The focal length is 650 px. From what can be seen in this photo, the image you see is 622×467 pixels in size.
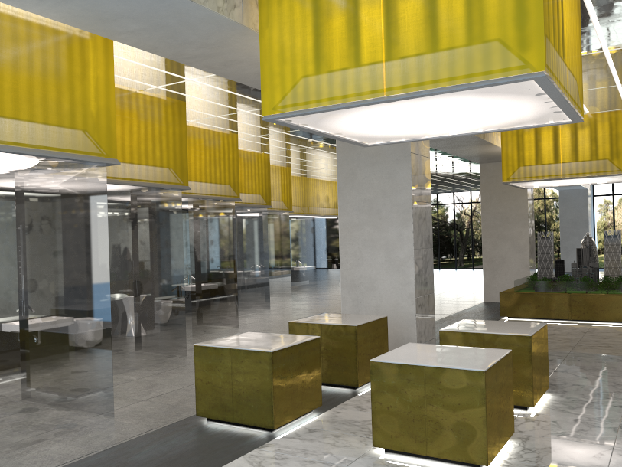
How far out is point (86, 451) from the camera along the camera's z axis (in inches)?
310

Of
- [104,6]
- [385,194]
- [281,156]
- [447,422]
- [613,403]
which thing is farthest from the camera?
[281,156]

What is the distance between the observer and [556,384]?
40.9 ft

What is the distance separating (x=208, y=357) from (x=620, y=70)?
10845mm

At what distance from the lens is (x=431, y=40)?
7.32 m

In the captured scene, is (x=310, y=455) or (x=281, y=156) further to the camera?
(x=281, y=156)

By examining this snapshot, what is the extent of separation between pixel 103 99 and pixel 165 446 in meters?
5.06

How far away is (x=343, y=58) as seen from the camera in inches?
304

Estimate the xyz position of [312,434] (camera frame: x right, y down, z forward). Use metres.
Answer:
(-0.01, 2.71, 9.00)

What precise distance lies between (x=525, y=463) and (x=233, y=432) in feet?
11.5

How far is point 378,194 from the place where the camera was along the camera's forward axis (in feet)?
48.0

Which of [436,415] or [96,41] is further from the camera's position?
[96,41]

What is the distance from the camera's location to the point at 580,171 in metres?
20.5

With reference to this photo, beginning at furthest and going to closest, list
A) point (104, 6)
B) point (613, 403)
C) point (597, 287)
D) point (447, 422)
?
point (597, 287) → point (613, 403) → point (447, 422) → point (104, 6)

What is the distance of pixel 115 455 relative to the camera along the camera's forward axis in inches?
306

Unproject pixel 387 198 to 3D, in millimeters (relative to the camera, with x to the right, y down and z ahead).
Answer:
(1545, -732, 14533)

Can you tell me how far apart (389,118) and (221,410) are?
4.57m

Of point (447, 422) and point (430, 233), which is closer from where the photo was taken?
point (447, 422)

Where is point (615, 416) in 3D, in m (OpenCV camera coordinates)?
(4.18, 2.60, 10.40)

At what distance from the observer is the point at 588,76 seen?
15.5 meters

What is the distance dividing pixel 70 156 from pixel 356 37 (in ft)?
13.4

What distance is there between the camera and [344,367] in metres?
11.6

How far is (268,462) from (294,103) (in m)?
4.29
